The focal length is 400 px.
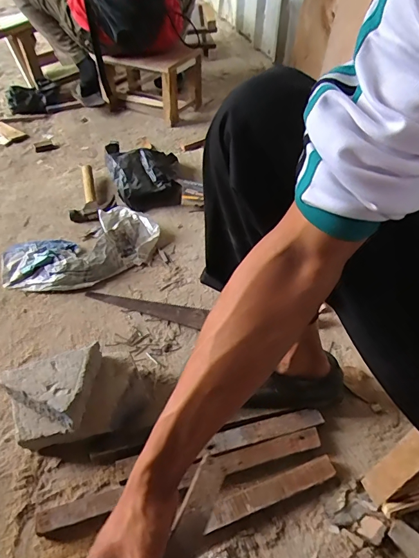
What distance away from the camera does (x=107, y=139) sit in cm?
137.8

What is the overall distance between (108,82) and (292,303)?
1.650 metres

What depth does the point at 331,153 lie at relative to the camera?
0.264 metres

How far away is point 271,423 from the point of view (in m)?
0.661

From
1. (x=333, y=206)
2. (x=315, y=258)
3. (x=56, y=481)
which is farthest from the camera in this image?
(x=56, y=481)

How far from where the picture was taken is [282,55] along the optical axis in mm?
1762

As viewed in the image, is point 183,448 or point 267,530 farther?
point 267,530

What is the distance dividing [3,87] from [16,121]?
393mm

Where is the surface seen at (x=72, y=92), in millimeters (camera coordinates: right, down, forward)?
(-579, -790, 1646)

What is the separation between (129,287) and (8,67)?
1.469 metres

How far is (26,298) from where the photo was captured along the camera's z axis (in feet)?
2.836

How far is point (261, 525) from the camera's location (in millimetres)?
581

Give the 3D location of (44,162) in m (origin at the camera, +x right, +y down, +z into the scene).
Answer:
(-0.540, -0.382, 1.276)

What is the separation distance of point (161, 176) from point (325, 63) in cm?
72.6

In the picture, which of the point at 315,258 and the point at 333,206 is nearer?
the point at 333,206

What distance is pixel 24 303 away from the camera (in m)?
0.854

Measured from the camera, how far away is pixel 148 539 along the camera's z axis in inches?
13.50

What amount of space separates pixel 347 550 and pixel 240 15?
2.526 metres

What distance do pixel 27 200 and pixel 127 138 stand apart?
48.8 cm

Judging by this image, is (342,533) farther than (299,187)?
Yes

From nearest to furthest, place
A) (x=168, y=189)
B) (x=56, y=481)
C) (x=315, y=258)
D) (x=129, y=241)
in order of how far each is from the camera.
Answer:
1. (x=315, y=258)
2. (x=56, y=481)
3. (x=129, y=241)
4. (x=168, y=189)

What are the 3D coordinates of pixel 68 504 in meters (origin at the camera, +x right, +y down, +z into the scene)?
(-0.206, 0.330, 0.580)

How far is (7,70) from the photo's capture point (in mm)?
1743
